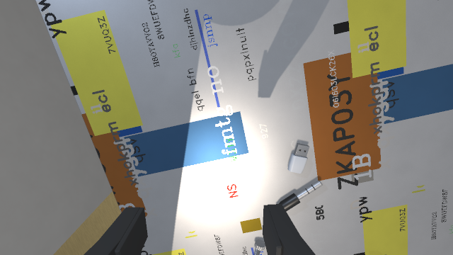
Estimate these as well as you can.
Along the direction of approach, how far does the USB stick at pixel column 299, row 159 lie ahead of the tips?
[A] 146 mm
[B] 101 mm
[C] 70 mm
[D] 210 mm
B
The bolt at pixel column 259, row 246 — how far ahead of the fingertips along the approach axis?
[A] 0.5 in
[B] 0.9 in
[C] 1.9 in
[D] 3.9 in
D
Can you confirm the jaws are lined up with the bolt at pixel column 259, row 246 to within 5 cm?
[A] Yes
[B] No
B
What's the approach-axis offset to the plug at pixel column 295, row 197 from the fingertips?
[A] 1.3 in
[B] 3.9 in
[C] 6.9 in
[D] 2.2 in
B
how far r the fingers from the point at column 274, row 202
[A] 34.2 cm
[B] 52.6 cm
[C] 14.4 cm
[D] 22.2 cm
C
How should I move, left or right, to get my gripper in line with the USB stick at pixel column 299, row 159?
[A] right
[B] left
A
